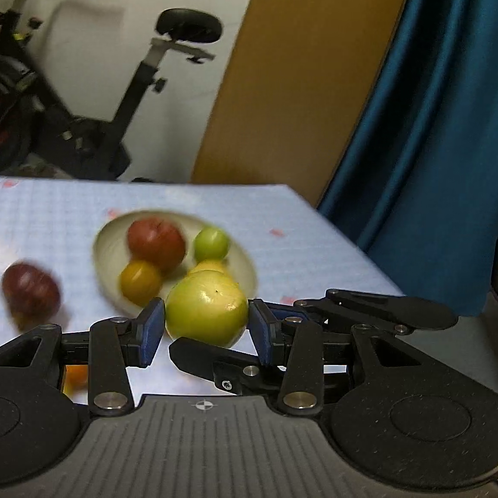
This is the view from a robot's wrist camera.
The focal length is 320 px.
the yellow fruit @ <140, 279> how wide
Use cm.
Approx. 4.2 cm
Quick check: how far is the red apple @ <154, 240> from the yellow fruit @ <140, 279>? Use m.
Approx. 0.048 m
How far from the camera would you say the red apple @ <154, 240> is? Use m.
Approx. 0.335 m
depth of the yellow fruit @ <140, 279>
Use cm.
Approx. 30.6 cm
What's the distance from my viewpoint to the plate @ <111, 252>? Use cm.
Approx. 36.7 cm
